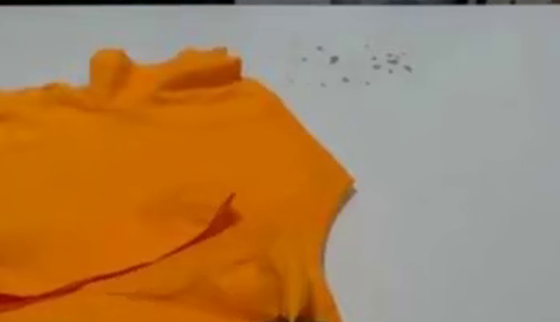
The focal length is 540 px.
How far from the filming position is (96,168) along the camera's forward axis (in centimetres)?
38.0

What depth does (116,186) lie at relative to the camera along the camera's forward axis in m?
0.361

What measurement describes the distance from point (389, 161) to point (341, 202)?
59mm

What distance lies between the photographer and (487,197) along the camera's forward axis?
356 mm

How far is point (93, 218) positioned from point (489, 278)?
23.9cm

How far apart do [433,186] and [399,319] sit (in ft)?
0.388

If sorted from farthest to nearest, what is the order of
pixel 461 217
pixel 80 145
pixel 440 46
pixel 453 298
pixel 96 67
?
1. pixel 440 46
2. pixel 96 67
3. pixel 80 145
4. pixel 461 217
5. pixel 453 298

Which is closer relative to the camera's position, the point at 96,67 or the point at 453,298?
the point at 453,298

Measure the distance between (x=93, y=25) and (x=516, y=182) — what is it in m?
0.473

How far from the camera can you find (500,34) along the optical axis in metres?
0.563

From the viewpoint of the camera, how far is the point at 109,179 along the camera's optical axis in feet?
1.208

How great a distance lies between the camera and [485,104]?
45.4 cm

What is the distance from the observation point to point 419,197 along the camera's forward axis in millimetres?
357

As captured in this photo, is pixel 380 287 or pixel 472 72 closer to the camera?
pixel 380 287

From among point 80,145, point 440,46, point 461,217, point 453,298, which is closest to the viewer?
point 453,298

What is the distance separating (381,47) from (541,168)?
0.715 ft

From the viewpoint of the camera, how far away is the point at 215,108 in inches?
17.53

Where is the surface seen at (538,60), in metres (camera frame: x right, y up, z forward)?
(0.240, 0.092, 0.514)

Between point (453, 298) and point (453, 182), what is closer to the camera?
point (453, 298)

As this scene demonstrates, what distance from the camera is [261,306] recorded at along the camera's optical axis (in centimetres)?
26.4

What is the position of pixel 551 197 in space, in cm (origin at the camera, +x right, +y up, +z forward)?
(17.8, -2.5, 35.5)

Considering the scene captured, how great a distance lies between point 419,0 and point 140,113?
4.833 ft

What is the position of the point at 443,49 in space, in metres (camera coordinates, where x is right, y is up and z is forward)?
(0.159, 0.107, 0.539)
